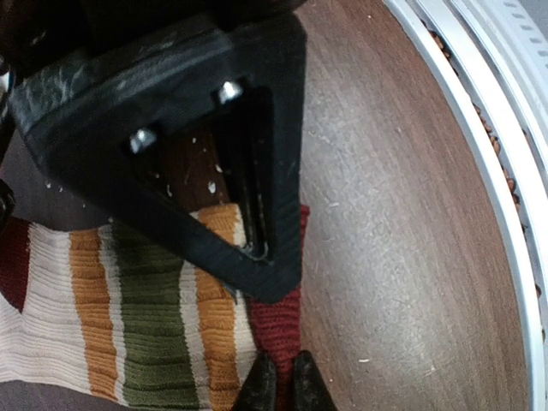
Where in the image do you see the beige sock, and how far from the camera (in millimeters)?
(128, 300), 101 millimeters

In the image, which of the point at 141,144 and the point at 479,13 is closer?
the point at 141,144

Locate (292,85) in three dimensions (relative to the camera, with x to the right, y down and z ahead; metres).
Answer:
(0.003, -0.031, 0.065)

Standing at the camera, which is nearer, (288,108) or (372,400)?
(288,108)

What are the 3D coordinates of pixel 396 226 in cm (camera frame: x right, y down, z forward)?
(4.6, 0.5, 11.0)

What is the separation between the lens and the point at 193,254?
7.0 centimetres

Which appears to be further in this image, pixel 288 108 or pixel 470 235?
pixel 470 235

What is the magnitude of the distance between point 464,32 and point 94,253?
8.84 inches

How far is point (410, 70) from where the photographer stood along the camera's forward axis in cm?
12.0

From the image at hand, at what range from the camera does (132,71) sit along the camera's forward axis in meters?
0.044

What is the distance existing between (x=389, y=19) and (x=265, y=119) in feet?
0.382

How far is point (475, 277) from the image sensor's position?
4.24 inches

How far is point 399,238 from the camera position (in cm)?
11.0

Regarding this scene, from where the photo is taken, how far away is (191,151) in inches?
4.48

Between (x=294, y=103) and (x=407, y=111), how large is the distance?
2.98 inches

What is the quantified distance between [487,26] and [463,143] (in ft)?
0.314

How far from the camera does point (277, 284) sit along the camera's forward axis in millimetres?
90

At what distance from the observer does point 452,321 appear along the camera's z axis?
105 mm
